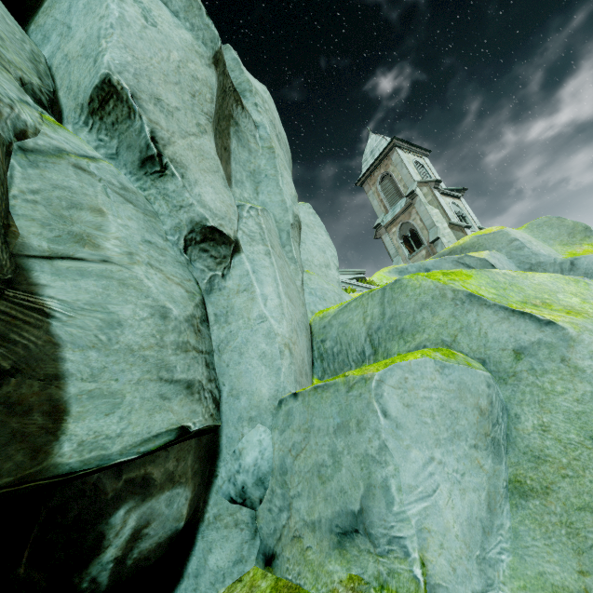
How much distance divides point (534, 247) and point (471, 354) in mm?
16065

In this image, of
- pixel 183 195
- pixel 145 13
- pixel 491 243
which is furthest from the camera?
pixel 491 243

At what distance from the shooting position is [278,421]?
2.13 meters

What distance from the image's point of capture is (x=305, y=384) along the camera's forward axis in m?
2.63

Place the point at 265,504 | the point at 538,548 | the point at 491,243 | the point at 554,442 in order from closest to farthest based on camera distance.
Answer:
the point at 538,548 < the point at 554,442 < the point at 265,504 < the point at 491,243

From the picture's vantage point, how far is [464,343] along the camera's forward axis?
223 centimetres

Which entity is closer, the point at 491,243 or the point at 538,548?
the point at 538,548

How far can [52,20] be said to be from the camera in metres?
2.52

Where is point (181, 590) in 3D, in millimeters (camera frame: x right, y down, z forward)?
(-781, 2005, 2030)

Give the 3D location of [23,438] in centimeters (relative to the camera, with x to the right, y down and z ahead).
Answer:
(-117, 61, 128)

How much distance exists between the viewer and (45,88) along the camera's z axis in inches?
80.8

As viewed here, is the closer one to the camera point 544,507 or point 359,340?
point 544,507

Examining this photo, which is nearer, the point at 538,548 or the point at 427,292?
the point at 538,548

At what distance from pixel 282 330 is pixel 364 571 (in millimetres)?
1502

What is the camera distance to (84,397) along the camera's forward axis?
1434mm

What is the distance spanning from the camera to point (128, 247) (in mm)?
1763

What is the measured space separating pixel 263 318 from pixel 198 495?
1311mm

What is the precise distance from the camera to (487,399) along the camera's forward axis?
1.78 m

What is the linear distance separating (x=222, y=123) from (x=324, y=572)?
4.20 metres

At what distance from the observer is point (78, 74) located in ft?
7.33

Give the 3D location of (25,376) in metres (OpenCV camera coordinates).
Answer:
(-1.19, 0.35, 1.31)

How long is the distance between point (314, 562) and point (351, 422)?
29.9 inches

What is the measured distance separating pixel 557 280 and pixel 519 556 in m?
2.13
